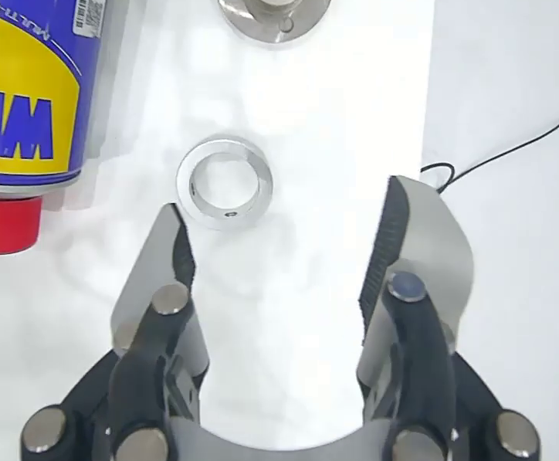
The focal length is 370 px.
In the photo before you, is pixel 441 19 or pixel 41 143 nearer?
pixel 41 143

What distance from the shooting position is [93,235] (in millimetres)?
224

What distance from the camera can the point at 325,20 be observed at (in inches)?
7.05

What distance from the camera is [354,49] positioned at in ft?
0.607

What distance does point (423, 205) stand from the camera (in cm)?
10.0

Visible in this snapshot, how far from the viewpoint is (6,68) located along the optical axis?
12.8cm

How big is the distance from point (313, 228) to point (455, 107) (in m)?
0.657

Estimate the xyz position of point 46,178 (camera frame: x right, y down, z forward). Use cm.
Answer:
(-9.6, -2.1, 15.7)

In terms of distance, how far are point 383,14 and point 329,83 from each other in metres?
0.045

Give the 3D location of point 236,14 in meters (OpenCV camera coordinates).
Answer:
(-0.021, -0.104, 0.171)

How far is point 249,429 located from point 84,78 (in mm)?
254

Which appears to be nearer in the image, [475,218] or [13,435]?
[13,435]

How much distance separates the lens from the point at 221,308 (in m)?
0.248

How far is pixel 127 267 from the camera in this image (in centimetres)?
23.4

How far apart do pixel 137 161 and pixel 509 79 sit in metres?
0.799

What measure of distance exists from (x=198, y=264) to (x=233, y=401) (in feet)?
0.352

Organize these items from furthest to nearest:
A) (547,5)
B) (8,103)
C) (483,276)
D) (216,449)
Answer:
(483,276)
(547,5)
(8,103)
(216,449)

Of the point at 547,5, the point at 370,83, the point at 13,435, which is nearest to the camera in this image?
the point at 370,83

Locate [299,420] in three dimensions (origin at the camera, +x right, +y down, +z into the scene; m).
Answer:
(0.015, 0.137, 0.289)

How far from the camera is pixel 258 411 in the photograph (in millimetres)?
283

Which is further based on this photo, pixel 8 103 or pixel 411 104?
pixel 411 104

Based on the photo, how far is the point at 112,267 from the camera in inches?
9.18

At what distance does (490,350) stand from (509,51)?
0.737 m
